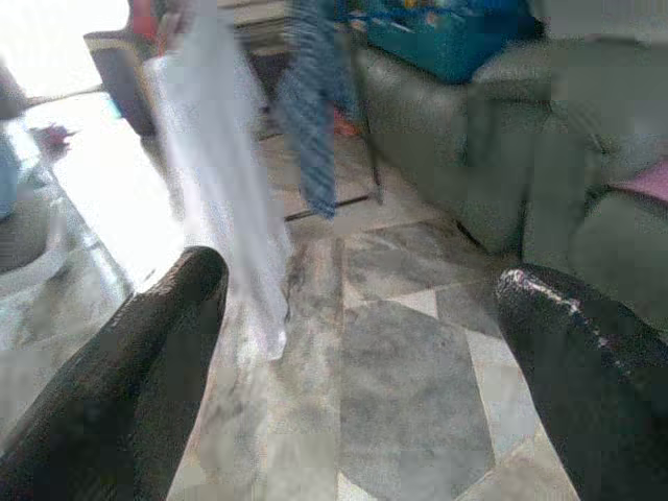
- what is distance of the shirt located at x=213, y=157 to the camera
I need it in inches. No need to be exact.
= 28
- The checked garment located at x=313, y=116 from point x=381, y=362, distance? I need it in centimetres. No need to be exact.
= 56
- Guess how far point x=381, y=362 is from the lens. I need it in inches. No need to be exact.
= 37
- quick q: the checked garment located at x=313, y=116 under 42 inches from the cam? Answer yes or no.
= yes
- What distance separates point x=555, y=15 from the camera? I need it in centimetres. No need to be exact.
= 93
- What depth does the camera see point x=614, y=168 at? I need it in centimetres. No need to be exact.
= 68
